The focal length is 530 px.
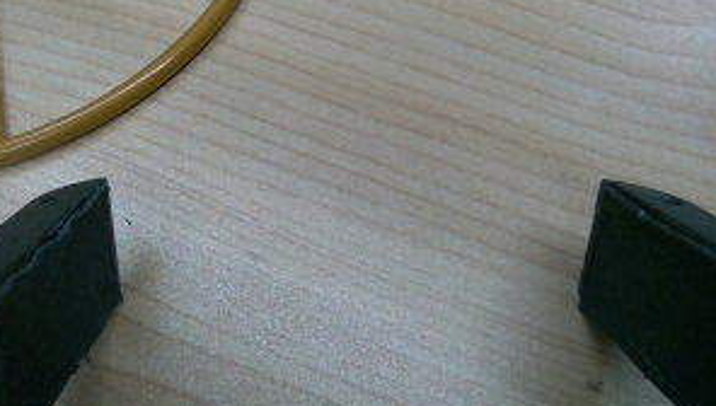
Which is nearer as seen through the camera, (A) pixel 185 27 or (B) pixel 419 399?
(B) pixel 419 399

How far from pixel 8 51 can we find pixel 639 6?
7.07 inches

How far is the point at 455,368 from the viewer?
0.364 ft

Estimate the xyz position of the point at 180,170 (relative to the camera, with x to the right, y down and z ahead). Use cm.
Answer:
(-4.3, -0.8, 12.2)

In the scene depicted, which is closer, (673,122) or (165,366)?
(165,366)

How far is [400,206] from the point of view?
125mm

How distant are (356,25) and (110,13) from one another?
2.76 inches

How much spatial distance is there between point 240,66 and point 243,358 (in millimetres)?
74

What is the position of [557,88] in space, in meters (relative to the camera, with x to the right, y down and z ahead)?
(0.052, -0.031, 0.144)

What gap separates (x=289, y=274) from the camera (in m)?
0.115

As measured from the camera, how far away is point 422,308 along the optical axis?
0.115 metres

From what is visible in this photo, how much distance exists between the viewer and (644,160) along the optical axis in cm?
13.7

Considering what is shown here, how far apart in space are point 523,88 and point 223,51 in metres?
0.081

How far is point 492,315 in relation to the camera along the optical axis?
4.58 inches

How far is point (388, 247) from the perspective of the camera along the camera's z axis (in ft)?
0.394

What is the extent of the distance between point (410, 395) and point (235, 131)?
2.81 inches

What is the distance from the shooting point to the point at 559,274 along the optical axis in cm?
12.2

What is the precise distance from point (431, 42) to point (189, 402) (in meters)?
0.108

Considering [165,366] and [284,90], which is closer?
[165,366]

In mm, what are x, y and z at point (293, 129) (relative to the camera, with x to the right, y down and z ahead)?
(-16, -19, 130)

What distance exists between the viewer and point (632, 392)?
0.349ft
